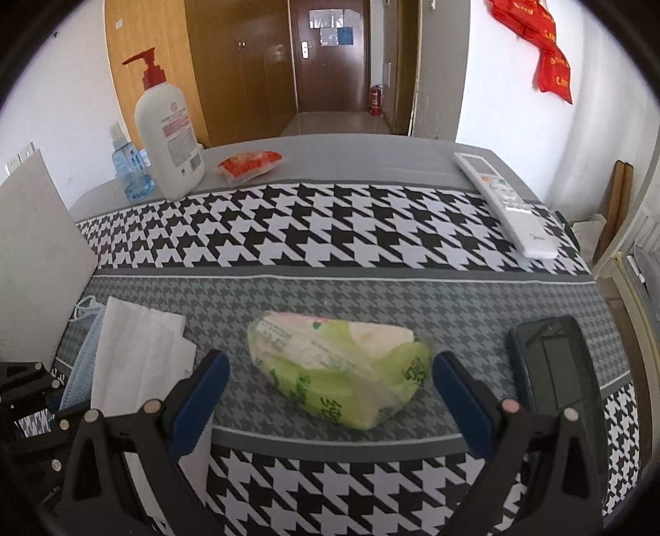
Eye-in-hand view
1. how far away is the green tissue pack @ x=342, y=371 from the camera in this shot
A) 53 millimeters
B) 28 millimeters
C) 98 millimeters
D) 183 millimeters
C
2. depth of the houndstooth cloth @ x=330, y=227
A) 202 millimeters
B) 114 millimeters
A
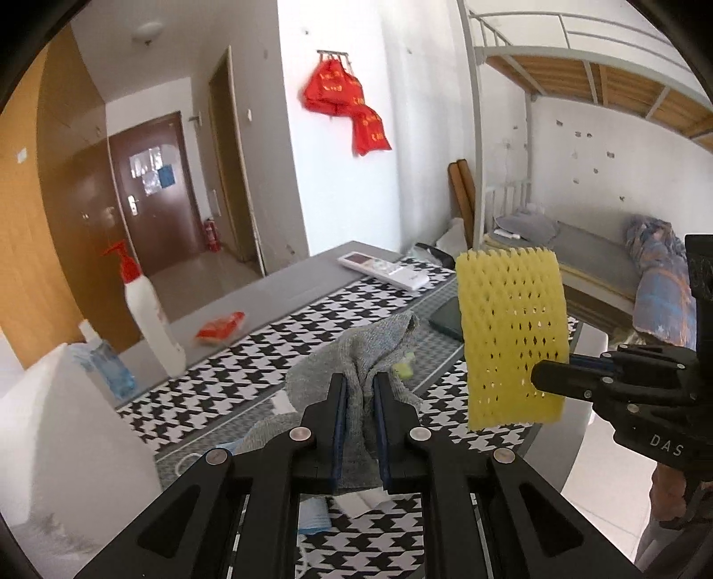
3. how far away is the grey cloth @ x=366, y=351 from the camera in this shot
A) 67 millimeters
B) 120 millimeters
B
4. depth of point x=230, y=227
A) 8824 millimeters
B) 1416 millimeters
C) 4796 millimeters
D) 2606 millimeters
D
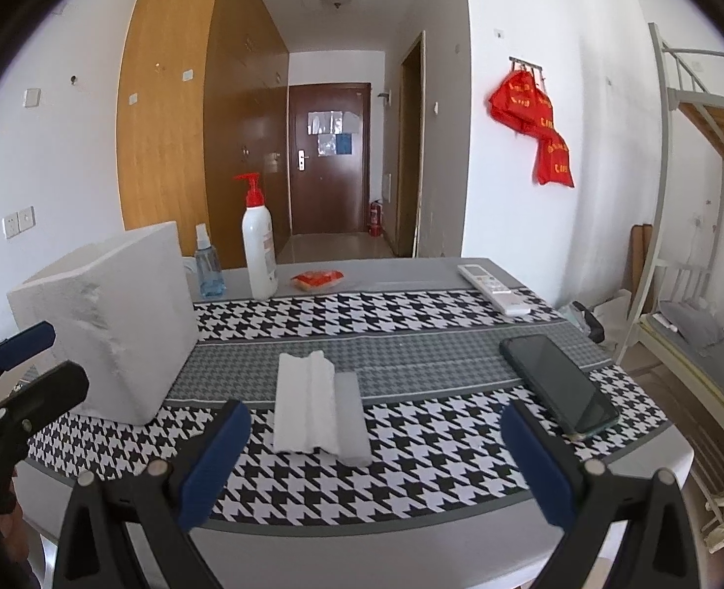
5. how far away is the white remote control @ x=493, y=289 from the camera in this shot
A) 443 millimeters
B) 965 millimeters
A
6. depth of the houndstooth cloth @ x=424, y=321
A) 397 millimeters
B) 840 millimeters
A
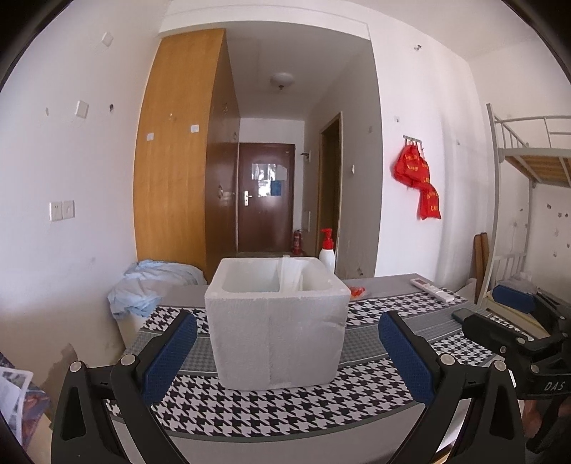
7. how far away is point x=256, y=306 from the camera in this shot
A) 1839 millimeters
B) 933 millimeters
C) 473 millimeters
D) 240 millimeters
D
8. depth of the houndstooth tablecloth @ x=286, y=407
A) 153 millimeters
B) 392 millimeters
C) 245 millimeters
C
